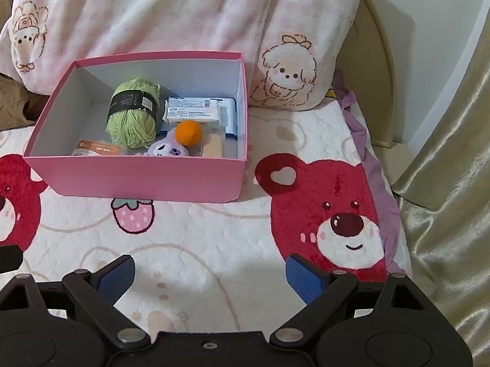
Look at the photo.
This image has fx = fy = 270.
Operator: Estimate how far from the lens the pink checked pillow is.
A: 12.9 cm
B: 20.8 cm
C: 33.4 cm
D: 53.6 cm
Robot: C
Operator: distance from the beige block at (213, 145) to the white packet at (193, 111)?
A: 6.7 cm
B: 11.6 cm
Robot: A
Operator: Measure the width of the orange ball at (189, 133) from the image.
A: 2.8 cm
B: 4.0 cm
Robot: B
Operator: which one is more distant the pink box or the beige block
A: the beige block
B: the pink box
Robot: A
